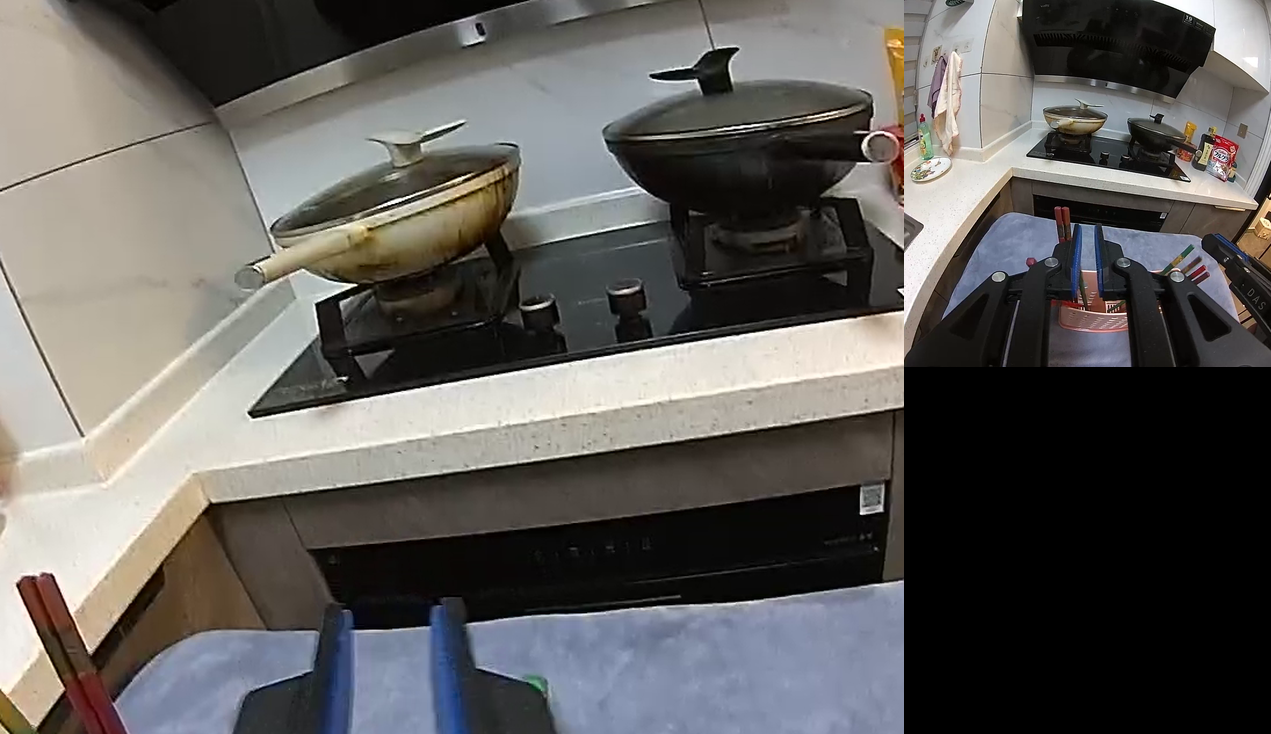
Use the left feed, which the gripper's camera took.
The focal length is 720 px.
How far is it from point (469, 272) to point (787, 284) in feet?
1.293

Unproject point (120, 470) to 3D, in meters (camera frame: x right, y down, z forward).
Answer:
(-0.383, 0.115, 0.766)

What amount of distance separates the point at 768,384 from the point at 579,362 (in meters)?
0.190

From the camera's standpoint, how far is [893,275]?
64.1 cm

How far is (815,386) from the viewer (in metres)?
0.536

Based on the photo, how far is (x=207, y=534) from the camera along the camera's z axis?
726 mm

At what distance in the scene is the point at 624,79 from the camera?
1.012 m

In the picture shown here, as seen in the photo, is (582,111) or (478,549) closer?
(478,549)

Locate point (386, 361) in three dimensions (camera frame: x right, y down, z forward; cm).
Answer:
(-7.4, -0.7, 82.4)

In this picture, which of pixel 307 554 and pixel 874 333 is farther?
pixel 307 554

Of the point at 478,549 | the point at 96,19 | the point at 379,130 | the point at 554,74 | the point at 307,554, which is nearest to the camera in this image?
the point at 478,549

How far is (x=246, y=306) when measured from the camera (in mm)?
1113

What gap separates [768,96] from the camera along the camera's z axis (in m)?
0.670

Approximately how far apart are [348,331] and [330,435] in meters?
0.239

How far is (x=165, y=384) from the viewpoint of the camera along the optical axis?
884 mm

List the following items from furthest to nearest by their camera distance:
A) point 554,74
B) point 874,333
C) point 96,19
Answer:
point 554,74, point 96,19, point 874,333

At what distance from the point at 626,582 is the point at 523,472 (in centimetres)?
16.3

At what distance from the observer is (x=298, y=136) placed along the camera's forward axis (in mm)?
1149

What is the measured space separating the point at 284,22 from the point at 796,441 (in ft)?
2.833

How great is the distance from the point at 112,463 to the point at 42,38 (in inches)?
22.19

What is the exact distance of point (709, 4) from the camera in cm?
93.2

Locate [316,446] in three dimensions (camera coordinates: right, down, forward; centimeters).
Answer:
(-12.8, 7.6, 67.7)

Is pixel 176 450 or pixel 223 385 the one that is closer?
pixel 176 450
